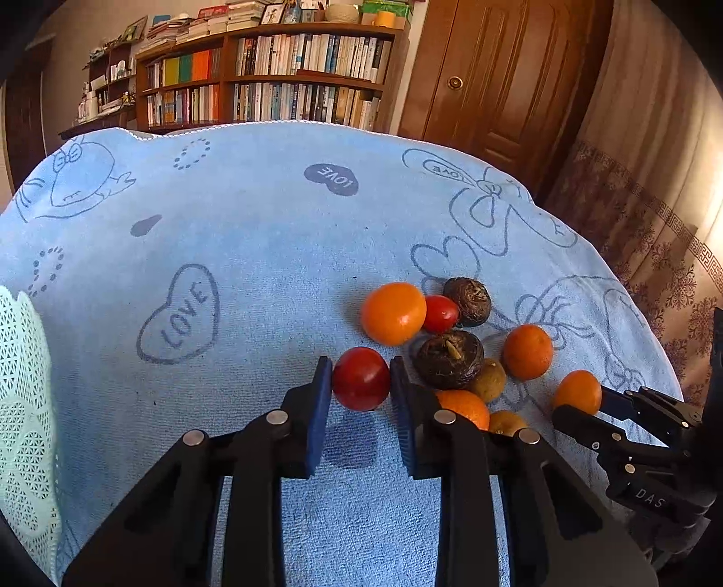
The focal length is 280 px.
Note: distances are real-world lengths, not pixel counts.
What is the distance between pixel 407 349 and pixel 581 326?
8.15 inches

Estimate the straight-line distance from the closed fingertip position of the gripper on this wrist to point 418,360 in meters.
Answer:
0.04

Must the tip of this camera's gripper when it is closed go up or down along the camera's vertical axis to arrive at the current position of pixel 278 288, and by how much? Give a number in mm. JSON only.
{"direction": "up", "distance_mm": 40}

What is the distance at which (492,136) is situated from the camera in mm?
1063

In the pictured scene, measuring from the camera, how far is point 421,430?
0.240 ft

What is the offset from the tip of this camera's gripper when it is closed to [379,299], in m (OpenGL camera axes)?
(0.012, 0.033, -0.032)

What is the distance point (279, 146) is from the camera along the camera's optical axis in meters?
0.34

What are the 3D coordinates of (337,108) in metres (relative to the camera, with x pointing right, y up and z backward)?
(-0.094, 0.827, -1.021)

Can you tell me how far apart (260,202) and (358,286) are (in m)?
0.14

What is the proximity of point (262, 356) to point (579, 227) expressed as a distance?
1182 mm

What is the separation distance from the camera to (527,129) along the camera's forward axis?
3.194ft

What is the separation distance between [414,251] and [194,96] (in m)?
1.68

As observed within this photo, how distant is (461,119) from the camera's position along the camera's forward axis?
1060 mm

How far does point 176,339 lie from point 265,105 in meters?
1.38

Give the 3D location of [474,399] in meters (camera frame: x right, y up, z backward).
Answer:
(0.057, -0.051, -0.122)

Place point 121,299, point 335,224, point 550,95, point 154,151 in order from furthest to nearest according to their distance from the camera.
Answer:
point 550,95 → point 154,151 → point 335,224 → point 121,299

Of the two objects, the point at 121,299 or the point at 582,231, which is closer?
the point at 121,299

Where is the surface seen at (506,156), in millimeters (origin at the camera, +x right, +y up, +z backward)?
(727, 688, -1101)

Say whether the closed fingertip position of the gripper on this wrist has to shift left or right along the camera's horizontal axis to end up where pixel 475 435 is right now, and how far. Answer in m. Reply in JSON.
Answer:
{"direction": "right", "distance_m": 0.032}

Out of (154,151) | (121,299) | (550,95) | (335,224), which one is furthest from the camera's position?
(550,95)

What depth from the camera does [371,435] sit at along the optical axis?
0.13 m

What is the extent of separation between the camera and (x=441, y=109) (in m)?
1.06

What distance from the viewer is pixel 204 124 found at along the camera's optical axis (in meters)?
1.14

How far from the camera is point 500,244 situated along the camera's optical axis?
28.3 cm

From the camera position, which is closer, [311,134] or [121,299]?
[121,299]

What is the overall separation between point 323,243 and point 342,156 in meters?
0.20

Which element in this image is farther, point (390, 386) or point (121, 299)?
point (121, 299)
